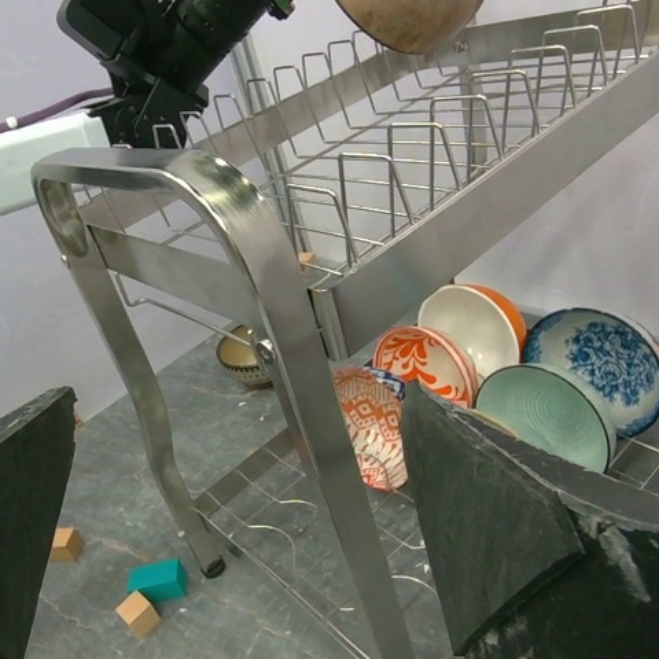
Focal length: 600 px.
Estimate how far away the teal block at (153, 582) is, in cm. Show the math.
Actual size ≈ 5.6 cm
Opposite edges: (126, 589), (185, 576)
Size in the image = sqrt((185 - 126)^2 + (589 - 576)^2) = 60 px
Distance from the camera = focal length * actual size / size in the image = 600 * 5.6 / 60 = 56.0 cm
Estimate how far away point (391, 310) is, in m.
0.212
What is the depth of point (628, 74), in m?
0.275
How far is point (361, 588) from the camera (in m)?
0.258
